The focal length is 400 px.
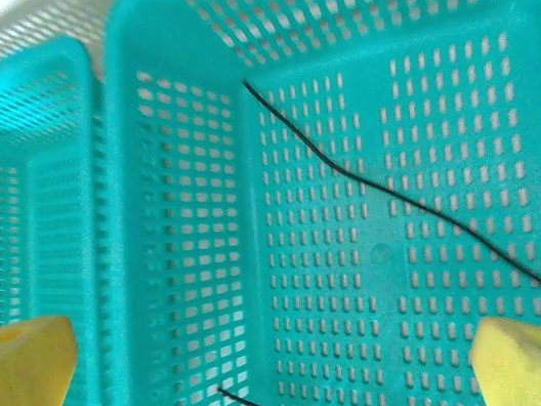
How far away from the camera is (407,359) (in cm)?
25.0

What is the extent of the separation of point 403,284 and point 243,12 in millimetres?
194

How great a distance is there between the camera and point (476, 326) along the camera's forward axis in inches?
9.15

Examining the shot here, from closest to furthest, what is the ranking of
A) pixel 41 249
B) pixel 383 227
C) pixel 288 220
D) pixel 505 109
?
1. pixel 505 109
2. pixel 383 227
3. pixel 288 220
4. pixel 41 249

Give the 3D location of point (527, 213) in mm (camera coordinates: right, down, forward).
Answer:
(142, 6, 221)

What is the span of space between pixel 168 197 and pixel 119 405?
0.121m

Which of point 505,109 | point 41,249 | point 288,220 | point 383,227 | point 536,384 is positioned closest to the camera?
point 536,384

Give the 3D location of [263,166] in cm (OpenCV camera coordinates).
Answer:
(-0.5, -2.7, 30.0)

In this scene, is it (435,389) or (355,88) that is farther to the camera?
(355,88)

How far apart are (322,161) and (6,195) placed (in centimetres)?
34.4

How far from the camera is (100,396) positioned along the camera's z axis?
9.09 inches

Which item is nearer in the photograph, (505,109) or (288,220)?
(505,109)

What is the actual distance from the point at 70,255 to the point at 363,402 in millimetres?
302

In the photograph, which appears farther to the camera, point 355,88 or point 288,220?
point 288,220

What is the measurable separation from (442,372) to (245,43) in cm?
24.2

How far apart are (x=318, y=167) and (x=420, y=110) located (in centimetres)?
7.6

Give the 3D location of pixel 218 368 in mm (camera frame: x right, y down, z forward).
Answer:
(-34, 110, 270)

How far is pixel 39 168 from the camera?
42.6 centimetres

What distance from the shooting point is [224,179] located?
0.290 m

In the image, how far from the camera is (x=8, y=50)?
0.354m

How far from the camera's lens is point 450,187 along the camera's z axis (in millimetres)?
241

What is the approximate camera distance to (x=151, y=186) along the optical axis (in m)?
0.243

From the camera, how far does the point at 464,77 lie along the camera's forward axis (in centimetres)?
23.8
